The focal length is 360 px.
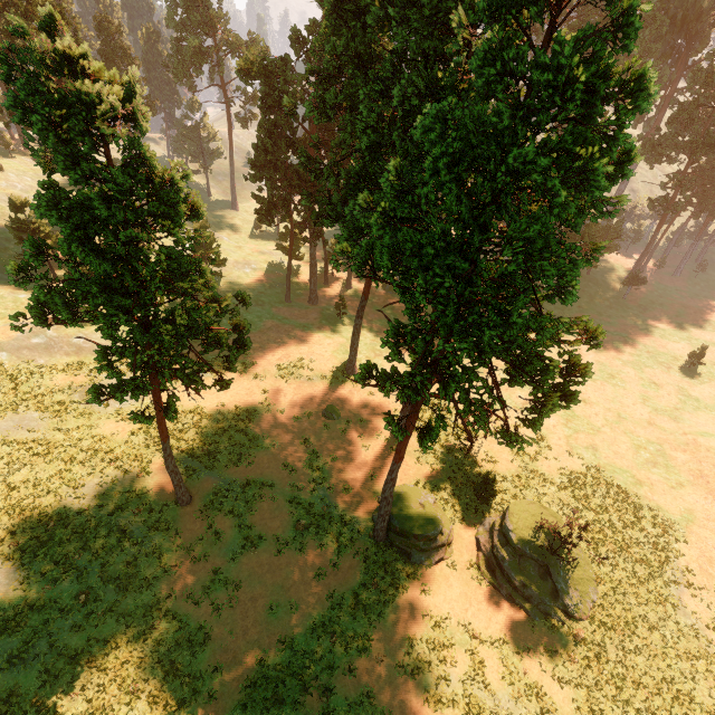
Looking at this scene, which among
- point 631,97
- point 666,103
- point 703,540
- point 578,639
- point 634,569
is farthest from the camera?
point 666,103

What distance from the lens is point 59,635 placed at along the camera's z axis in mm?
17844

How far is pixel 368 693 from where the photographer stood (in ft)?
60.3

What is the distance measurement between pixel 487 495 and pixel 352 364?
59.3ft

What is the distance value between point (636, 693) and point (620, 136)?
1099 inches

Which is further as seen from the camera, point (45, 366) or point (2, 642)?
point (45, 366)

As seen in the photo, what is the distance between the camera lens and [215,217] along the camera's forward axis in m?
65.5

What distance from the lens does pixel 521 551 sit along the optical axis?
23.0 meters

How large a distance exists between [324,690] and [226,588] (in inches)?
299

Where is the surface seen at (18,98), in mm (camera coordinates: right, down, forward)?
(-9521, -7263, 10039)

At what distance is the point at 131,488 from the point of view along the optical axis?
24.5 metres

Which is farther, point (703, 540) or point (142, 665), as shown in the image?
point (703, 540)

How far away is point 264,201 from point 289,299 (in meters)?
13.3

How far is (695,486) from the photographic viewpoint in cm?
3100

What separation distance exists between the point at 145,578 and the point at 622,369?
53.7 m

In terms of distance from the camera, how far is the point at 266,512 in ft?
82.4

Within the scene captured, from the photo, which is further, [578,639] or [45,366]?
[45,366]

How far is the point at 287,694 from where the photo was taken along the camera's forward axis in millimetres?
18062

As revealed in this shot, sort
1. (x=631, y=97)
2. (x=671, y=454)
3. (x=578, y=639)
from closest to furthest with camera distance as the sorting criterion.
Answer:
(x=631, y=97), (x=578, y=639), (x=671, y=454)

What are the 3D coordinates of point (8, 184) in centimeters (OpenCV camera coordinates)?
(-4895, -2420, 5012)

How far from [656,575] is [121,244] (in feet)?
120

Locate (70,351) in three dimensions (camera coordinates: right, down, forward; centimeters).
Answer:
(-2573, -55, 3209)

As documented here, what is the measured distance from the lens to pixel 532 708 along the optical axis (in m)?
18.7
